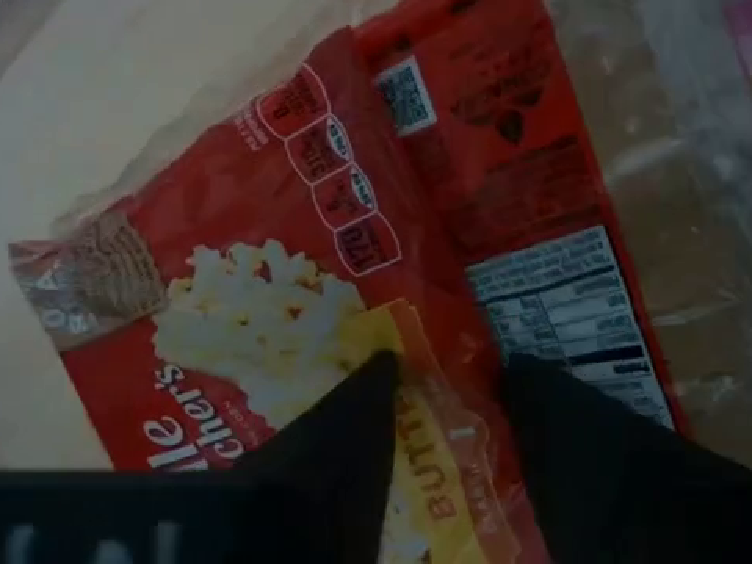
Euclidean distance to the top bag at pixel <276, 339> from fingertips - 4 centimeters
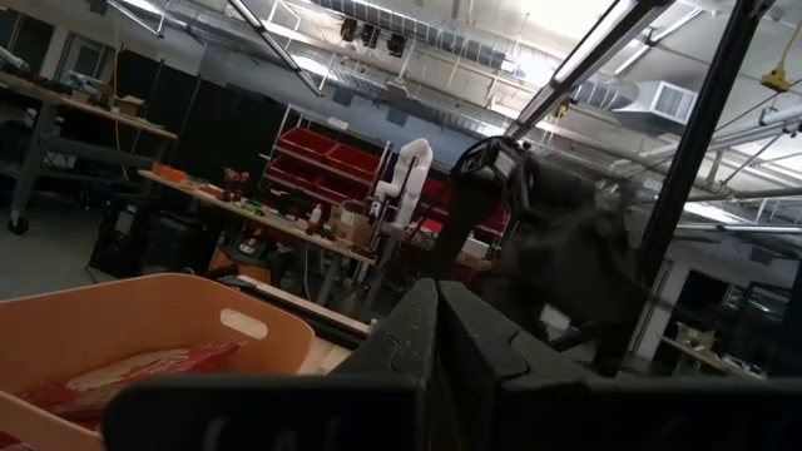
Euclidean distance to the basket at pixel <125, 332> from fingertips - 43 centimeters
